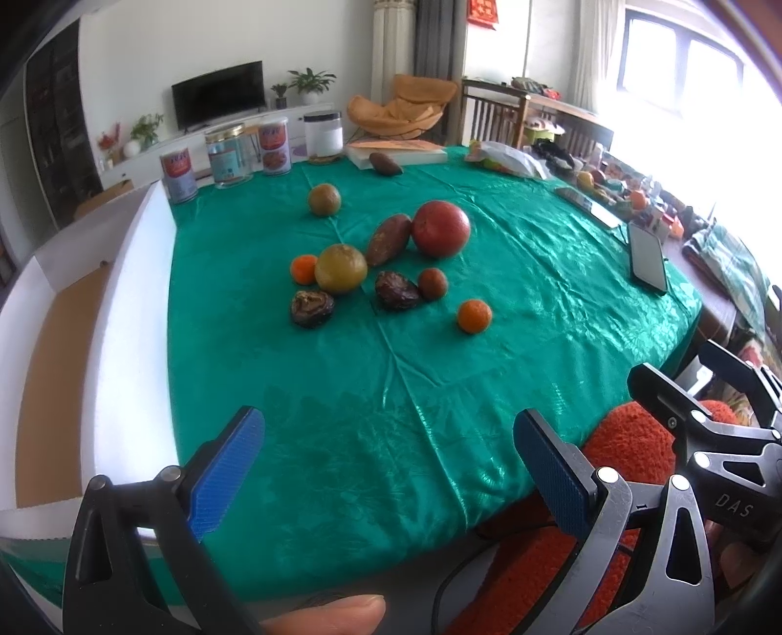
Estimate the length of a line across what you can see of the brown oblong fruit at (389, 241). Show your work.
Real span ≈ 3.8 cm
Endpoints: (375, 231), (402, 251)
Span in pixels = √((402 - 375)² + (251 - 231)²) = 34 px
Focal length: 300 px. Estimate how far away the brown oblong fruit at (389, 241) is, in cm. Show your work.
Depth = focal length × real span / span in pixels = 300 × 3.8 / 34 = 33.5 cm
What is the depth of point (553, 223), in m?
0.45
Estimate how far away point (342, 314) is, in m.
0.28
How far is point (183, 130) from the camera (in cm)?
188.8
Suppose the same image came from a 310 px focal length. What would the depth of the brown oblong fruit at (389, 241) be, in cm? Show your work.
Depth = focal length × real span / span in pixels = 310 × 3.8 / 34 = 34.6 cm
